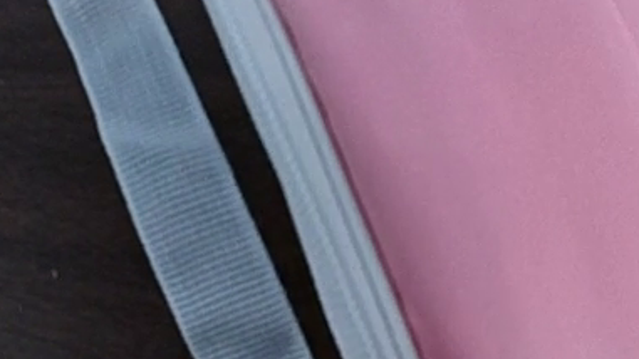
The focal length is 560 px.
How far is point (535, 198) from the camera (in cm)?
9.0
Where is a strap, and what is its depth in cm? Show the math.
Location: (208, 257)
Edges: (148, 253), (247, 210)
Apparent size = √((247 - 148)² + (253 - 210)²) = 108 px
Actual size ≈ 1.9 cm
Depth = focal length × actual size / apparent size = 560 × 1.9 / 108 = 9.9 cm
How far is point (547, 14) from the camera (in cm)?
8.9
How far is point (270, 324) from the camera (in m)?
0.097
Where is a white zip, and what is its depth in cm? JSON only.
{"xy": [354, 287], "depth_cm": 9.1}
